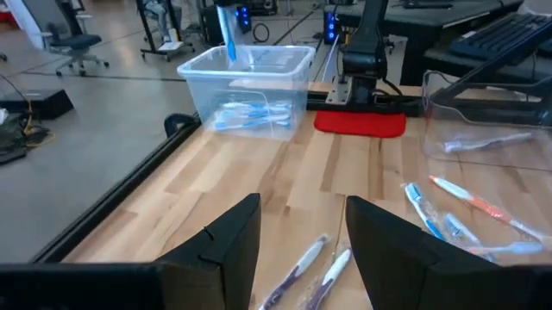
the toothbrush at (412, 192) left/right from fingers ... Right: 19cm
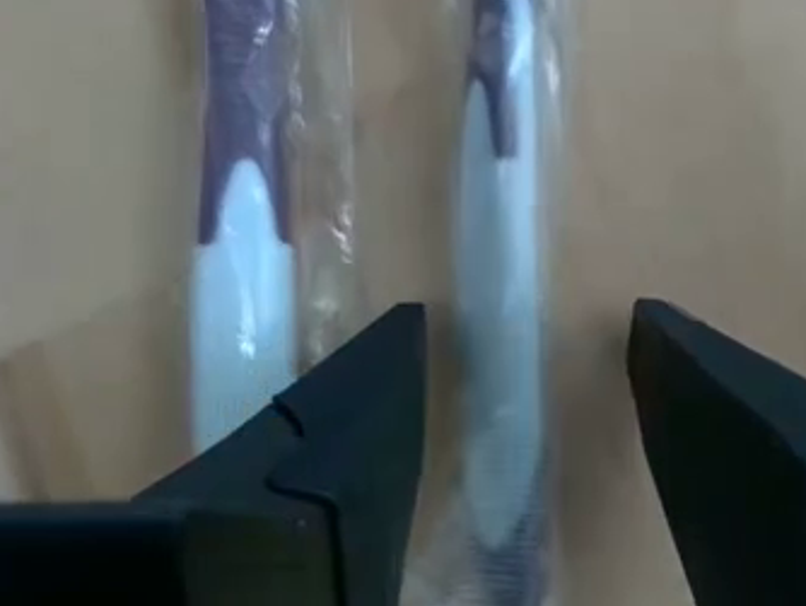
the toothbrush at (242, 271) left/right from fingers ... Left: 4cm
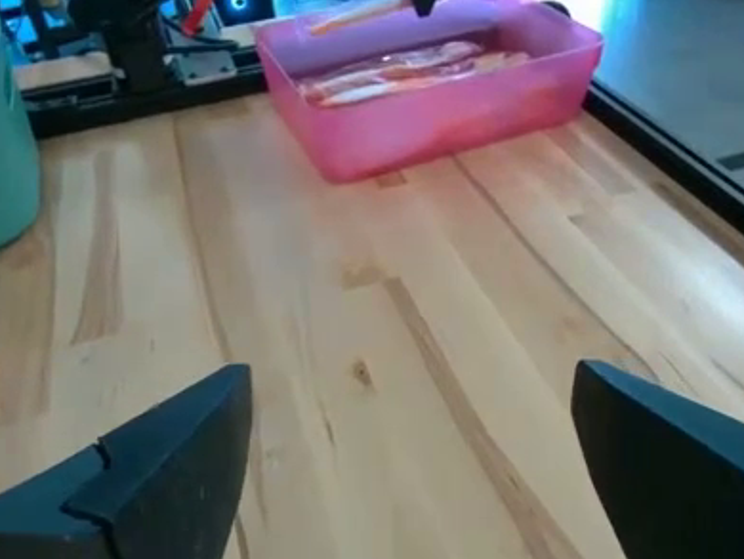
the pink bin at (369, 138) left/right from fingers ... Left: 1cm
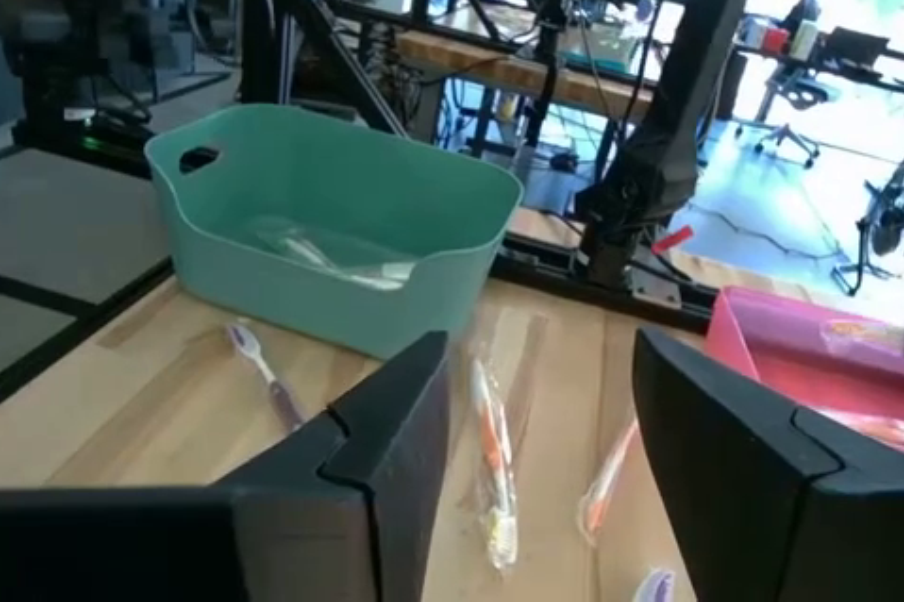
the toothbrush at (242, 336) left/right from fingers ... Left: 20cm
